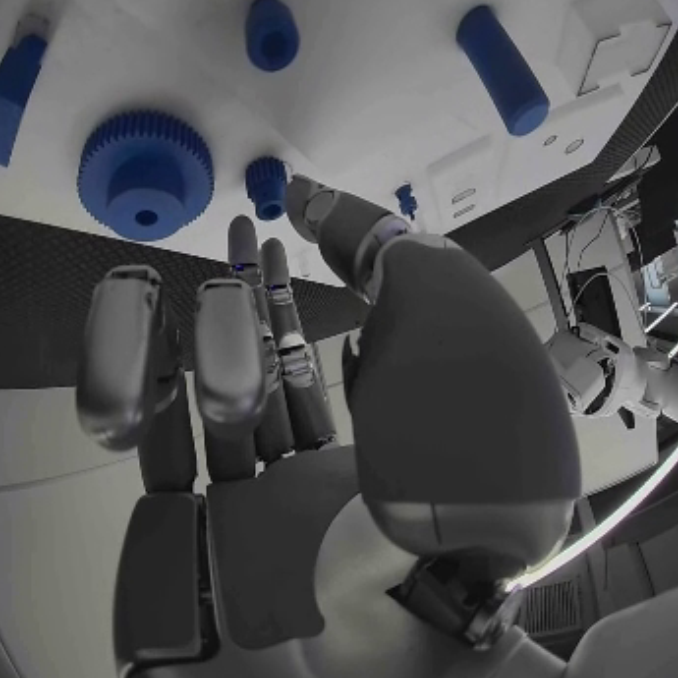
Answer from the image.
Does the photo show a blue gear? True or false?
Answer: true
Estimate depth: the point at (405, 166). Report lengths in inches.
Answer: 6.3
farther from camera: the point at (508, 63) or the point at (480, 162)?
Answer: point at (480, 162)
